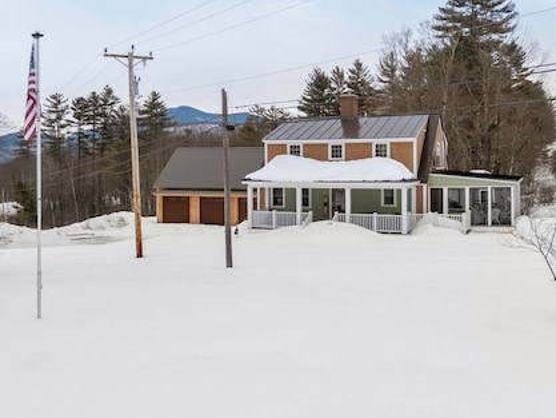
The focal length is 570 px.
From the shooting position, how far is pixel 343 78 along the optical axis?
57.8m

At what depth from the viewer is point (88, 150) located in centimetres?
6087

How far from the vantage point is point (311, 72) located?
58477 mm

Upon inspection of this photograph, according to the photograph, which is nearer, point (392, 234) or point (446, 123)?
point (392, 234)

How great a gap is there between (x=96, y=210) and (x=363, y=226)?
37.2m

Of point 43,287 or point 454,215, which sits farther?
point 454,215

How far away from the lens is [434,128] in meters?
30.5

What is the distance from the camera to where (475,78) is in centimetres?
4164

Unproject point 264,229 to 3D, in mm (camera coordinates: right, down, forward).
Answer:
(-648, 997, 28182)

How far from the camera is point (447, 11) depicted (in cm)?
4774

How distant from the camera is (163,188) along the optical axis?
3644 centimetres

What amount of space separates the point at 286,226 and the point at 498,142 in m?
20.6

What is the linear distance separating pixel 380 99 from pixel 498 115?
34.7 ft

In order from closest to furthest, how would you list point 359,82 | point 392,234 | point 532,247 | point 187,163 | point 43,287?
1. point 43,287
2. point 532,247
3. point 392,234
4. point 187,163
5. point 359,82

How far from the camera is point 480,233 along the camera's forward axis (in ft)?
83.3

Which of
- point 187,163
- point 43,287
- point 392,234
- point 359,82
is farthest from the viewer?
point 359,82

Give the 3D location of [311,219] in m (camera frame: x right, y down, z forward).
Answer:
(1.69, 0.54, 28.60)

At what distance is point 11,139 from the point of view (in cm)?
5882

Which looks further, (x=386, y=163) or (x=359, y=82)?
(x=359, y=82)

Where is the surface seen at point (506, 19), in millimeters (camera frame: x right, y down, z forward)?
(17983, -14904, 44938)

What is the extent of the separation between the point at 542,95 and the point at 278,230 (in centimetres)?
2685

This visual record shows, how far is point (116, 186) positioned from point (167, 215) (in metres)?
23.7

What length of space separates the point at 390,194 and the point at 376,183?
90.9 inches
